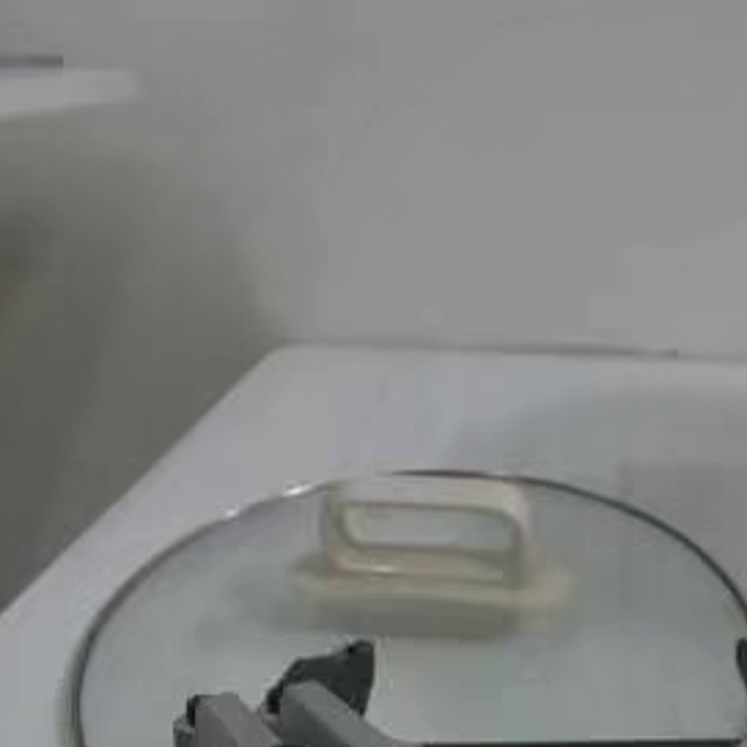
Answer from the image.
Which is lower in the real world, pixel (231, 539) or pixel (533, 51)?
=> Pixel (231, 539) is lower.
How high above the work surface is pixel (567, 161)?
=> Its height is 14.7 centimeters.
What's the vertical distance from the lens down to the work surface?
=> The camera is at 24.4 centimeters.
